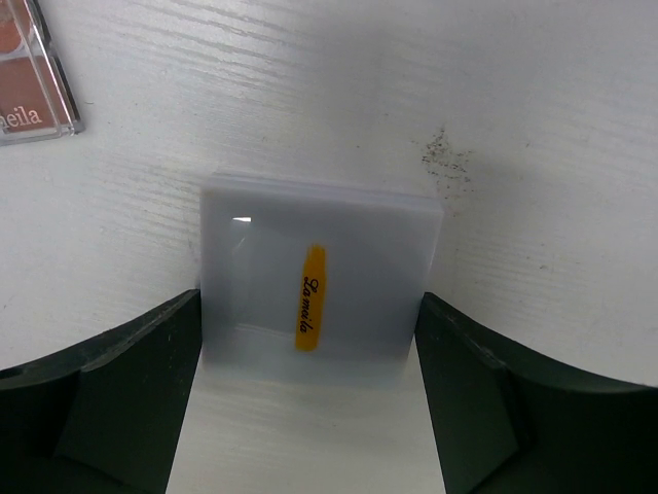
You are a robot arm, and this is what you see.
Give me the range from the camera to the translucent white square case at (x=319, y=273). Report lengths in cm. -> 13.2 cm
Give me the range from the camera to the spot at pixel (x=49, y=121). Report lengths in cm. -> 11.6 cm
Give me the range from the camera to the spot at pixel (x=331, y=216). Report lengths in cm. -> 12.4 cm
Give me the range from the camera to the spot at pixel (x=98, y=100). Report lengths in cm. -> 11.7 cm
Give me the range from the camera to the spot at pixel (x=395, y=417). Report lengths in cm. -> 17.1 cm
Give me the range from the camera to the spot at pixel (x=396, y=218). Report lengths in cm. -> 12.5 cm
What is the Euclidean distance between the spot at pixel (x=49, y=121) and the translucent white square case at (x=319, y=273), in cm? -> 9.2 cm
Estimate depth: the spot at pixel (x=353, y=250). Report lengths in cm. -> 12.9 cm
